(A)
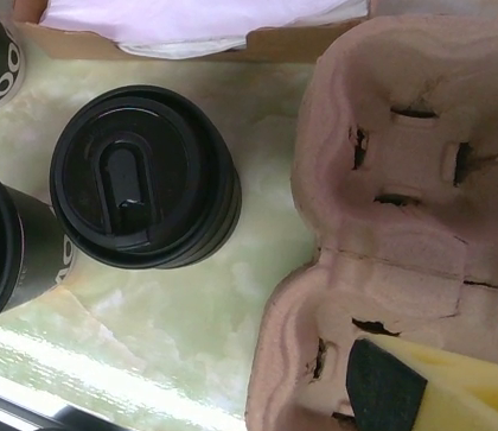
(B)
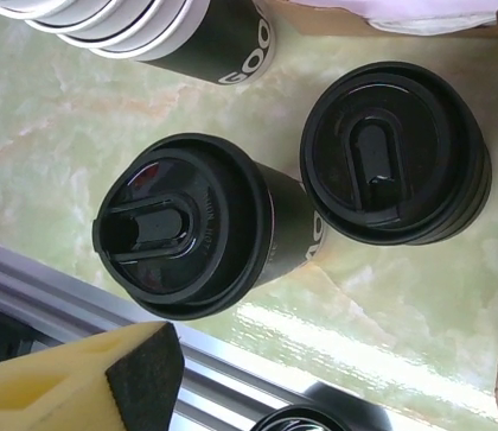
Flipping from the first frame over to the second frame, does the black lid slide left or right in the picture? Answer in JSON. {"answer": "right"}
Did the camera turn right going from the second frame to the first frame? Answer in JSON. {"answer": "yes"}
